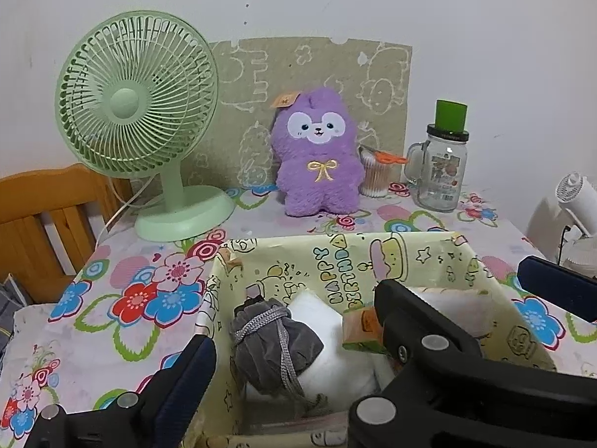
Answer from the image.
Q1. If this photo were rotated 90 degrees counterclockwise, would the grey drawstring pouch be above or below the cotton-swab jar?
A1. Below.

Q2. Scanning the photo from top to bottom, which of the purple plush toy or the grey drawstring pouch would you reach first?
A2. The purple plush toy.

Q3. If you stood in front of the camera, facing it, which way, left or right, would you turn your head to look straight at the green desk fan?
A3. Right.

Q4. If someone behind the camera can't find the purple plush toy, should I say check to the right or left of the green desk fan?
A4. Right.

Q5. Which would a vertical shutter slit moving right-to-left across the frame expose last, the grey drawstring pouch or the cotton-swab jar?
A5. The grey drawstring pouch.

